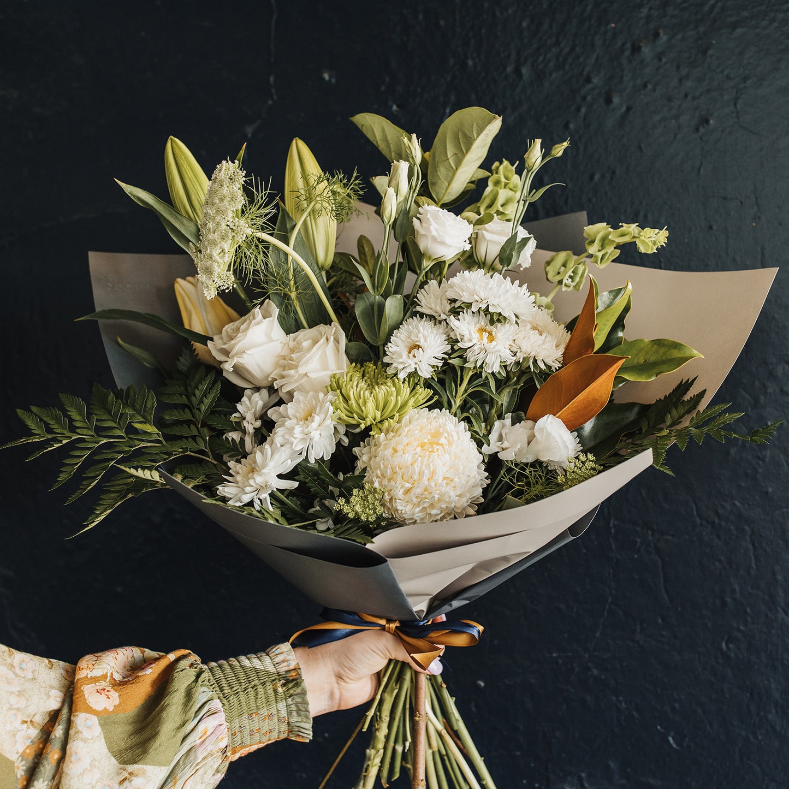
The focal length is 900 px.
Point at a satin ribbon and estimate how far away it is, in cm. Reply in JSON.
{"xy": [407, 632], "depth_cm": 68.4}
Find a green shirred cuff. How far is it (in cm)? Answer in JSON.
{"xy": [261, 699], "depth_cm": 69.7}
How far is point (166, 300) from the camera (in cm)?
69.6
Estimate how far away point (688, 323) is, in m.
0.67
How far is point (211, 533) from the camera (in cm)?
87.1
